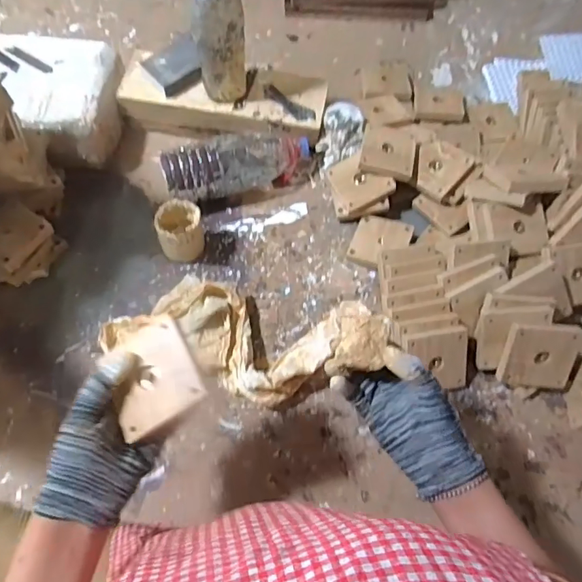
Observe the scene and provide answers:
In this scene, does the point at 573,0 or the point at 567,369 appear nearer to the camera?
the point at 567,369

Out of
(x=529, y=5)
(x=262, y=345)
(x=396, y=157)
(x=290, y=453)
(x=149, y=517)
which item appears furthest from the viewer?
(x=529, y=5)

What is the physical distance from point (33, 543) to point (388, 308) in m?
0.464

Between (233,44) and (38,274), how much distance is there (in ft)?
1.421

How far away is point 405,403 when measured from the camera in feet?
1.421

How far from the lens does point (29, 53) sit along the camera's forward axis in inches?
28.45

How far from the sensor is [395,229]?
722mm

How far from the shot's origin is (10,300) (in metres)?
0.631

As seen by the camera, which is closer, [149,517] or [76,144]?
[149,517]

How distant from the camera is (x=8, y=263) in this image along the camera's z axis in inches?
23.23

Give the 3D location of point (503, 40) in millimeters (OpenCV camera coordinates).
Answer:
(428, -507, 962)

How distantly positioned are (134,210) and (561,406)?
2.249 ft

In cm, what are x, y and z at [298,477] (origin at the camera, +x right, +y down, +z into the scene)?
(0.7, 23.0, 55.1)

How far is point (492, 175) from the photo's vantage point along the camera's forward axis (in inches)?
28.34

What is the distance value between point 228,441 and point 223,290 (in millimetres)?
201

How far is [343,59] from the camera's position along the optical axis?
89.7 cm

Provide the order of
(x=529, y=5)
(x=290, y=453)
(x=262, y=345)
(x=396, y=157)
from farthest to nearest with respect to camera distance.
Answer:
(x=529, y=5) → (x=396, y=157) → (x=262, y=345) → (x=290, y=453)

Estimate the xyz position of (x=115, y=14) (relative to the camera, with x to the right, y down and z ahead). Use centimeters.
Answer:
(-36.0, -56.2, 91.0)

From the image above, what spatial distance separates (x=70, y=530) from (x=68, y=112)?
597mm

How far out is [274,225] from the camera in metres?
0.738

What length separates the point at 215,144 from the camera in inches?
27.04

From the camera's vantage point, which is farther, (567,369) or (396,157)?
(396,157)

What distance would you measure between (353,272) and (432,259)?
115 mm
